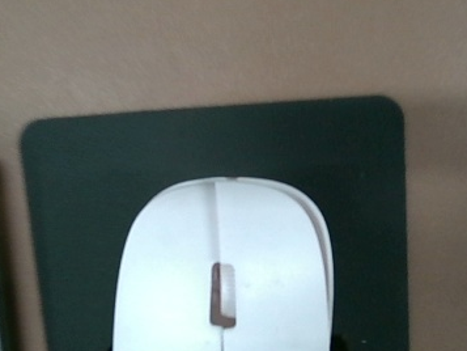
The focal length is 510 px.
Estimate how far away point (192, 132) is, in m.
0.21
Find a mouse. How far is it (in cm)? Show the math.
Position in the image: (225, 287)
Opposite edges: (113, 335), (330, 335)
Size in the image = 330 - 113 = 217 px
Real size ≈ 6.2 cm
Distance from the camera = focal length * real size / size in the image = 510 * 6.2 / 217 = 14.6 cm
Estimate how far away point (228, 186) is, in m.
0.15
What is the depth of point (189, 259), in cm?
14.6
